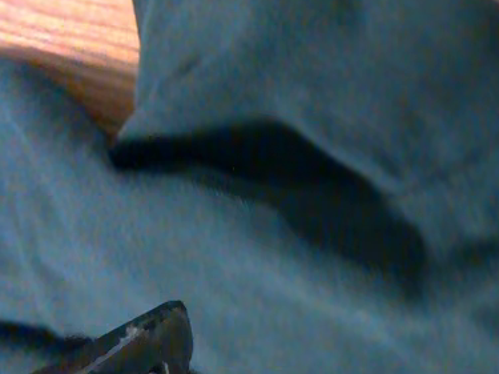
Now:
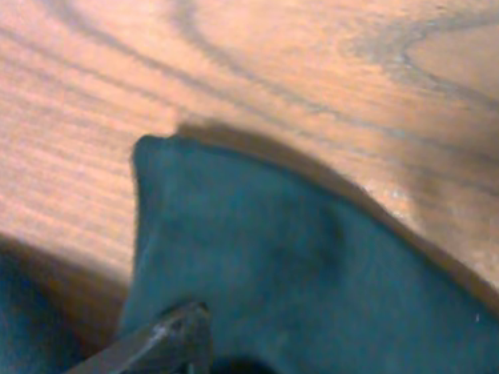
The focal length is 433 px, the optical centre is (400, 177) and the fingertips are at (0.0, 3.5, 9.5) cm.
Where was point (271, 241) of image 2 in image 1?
out of view
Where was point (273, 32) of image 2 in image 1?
out of view
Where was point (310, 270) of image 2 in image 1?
[322, 12]
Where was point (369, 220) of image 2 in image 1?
out of view
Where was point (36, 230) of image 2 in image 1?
[45, 33]
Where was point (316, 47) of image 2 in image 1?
out of view
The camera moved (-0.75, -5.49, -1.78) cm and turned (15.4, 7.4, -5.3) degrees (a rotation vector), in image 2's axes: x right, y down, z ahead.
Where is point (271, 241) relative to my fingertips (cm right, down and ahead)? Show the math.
Match in image 1: out of view, so can't triangulate
Estimated depth ≈ 17.6 cm
Right of the camera = (x - centre x) × depth / focal length = (271 - 400) × 17.6 / 433 = -5.2 cm
Down from the camera = (y - centre y) × depth / focal length = (241 - 177) × 17.6 / 433 = 2.6 cm
From the fingertips = (right, down, depth) - fingertips = (-5.2, 2.6, 17.6) - (0.0, 3.5, 9.5) = (-5.2, -0.9, 8.1) cm
Would closing now pinch that exact spot? no
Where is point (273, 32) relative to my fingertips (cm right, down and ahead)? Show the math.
Match in image 1: out of view, so can't triangulate
Estimated depth ≈ 19.5 cm
Right of the camera = (x - centre x) × depth / focal length = (273 - 400) × 19.5 / 433 = -5.7 cm
Down from the camera = (y - centre y) × depth / focal length = (32 - 177) × 19.5 / 433 = -6.5 cm
From the fingertips = (right, down, depth) - fingertips = (-5.7, -6.5, 19.5) - (0.0, 3.5, 9.5) = (-5.7, -10.0, 10.0) cm
Would closing now pinch that exact spot? no
